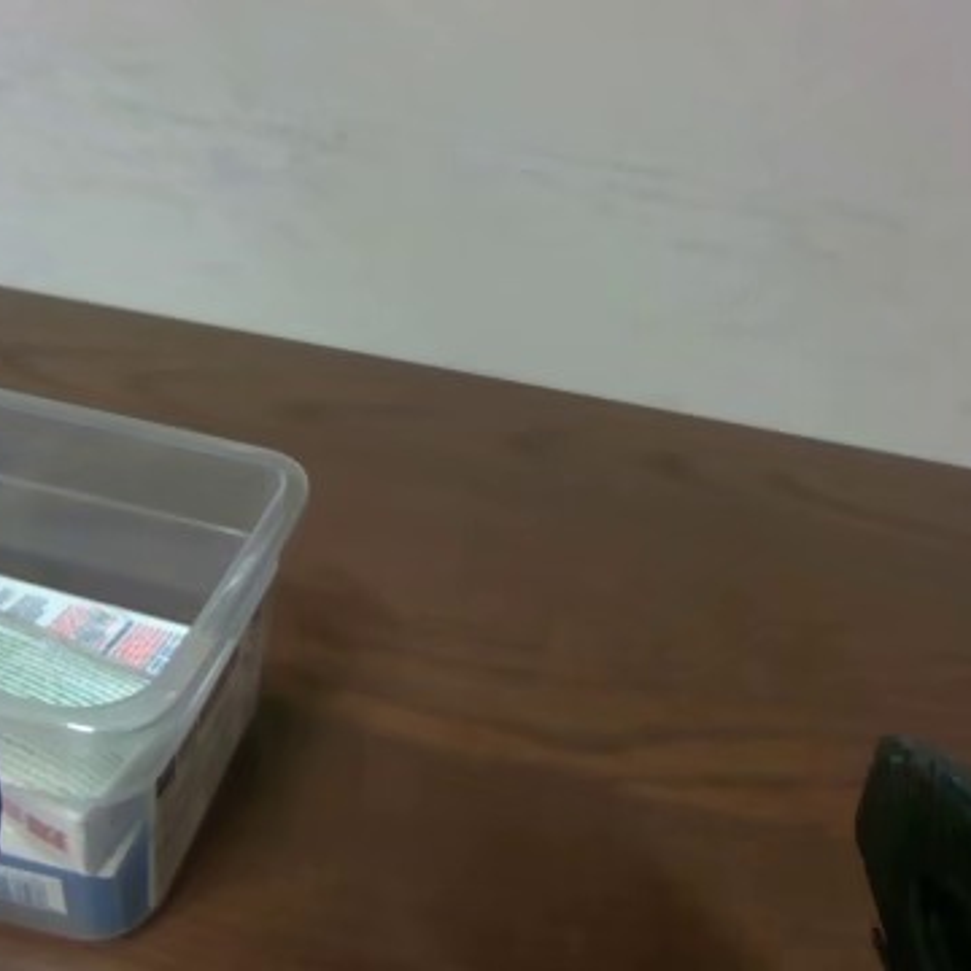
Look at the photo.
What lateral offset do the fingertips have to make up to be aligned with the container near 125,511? left by 0.109 metres
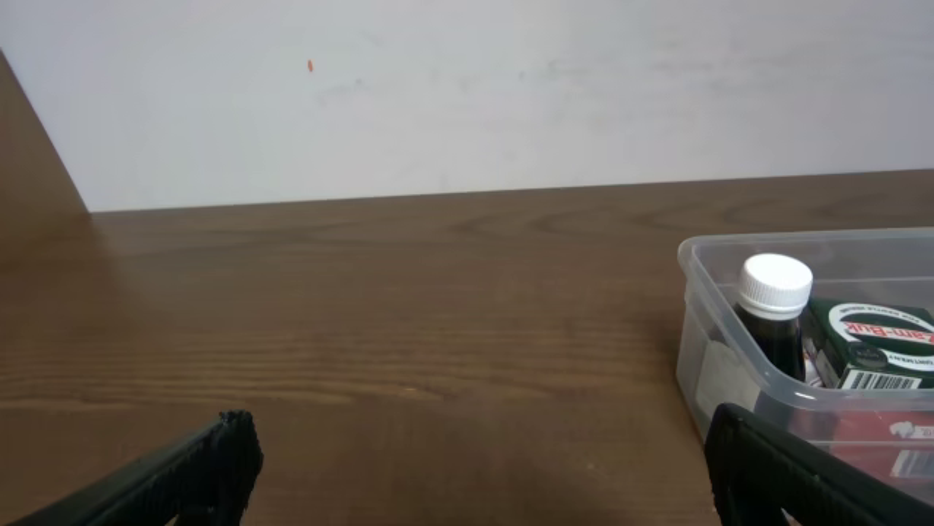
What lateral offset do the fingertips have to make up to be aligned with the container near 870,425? right by 0.167 metres
